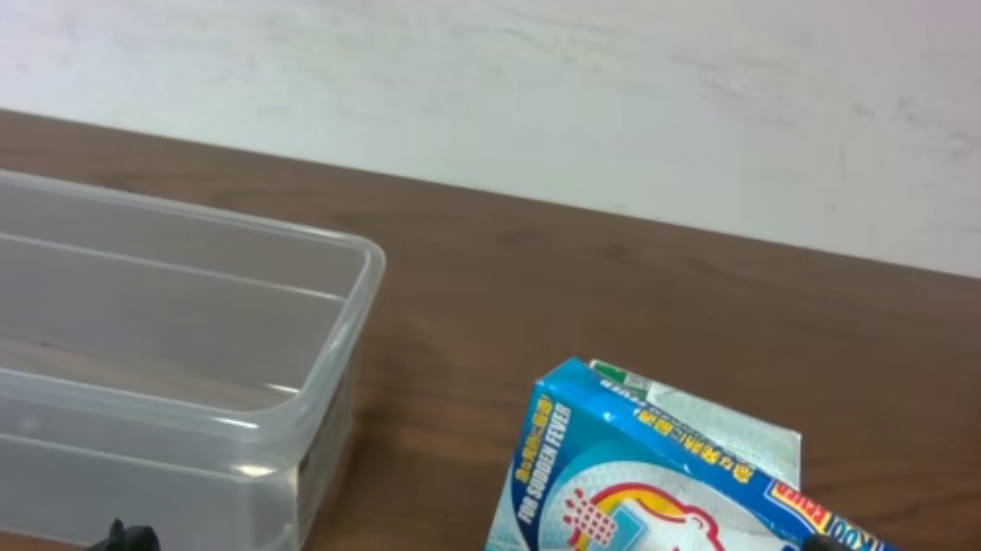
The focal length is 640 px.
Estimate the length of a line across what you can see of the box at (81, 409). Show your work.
Real span ~ 15.0 cm
Endpoints: (58, 537), (121, 192)
Span in pixels = sqrt((121 - 58)**2 + (537 - 192)**2) = 351 px
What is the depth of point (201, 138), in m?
0.574
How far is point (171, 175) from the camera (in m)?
0.528
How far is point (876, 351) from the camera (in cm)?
46.5
